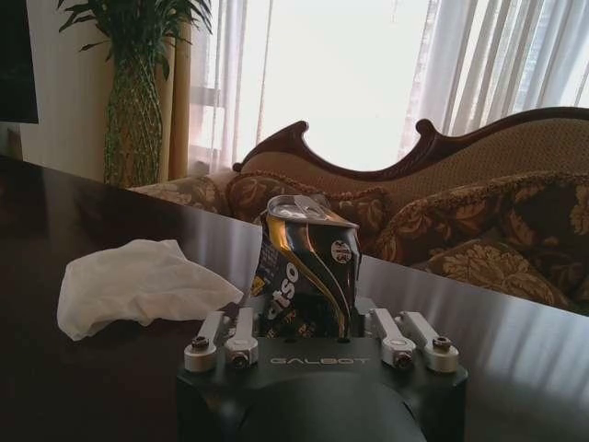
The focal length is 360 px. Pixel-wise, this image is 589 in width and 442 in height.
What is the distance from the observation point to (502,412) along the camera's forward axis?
204 mm

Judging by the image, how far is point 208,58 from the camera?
2.514 m

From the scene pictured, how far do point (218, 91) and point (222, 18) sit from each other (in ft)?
1.494

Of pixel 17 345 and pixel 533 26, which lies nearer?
pixel 17 345

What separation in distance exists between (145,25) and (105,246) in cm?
178.5

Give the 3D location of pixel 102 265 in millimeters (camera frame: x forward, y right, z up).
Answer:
(239, -125, -29)

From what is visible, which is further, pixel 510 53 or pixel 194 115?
pixel 194 115

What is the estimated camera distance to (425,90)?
77.14 inches

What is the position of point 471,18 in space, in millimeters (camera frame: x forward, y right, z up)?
(1806, 922, 1030)

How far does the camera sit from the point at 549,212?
3.622 feet

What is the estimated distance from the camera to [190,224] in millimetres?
434

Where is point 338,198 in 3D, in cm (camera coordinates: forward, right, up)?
(145.5, 19.6, 9.6)

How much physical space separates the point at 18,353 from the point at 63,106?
2704mm

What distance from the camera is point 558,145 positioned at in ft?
4.112

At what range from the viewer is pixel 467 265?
1.084 metres

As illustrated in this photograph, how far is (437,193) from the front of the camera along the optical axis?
1.310 m

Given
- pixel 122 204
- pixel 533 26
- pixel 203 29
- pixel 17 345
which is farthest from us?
pixel 203 29

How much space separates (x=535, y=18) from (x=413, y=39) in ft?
1.813

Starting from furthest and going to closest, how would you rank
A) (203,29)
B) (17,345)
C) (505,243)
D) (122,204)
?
(203,29), (505,243), (122,204), (17,345)

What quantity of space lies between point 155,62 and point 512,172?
5.884ft

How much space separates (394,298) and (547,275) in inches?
41.19

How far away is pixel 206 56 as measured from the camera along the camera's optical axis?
8.248ft

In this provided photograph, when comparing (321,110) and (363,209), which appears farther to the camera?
(321,110)
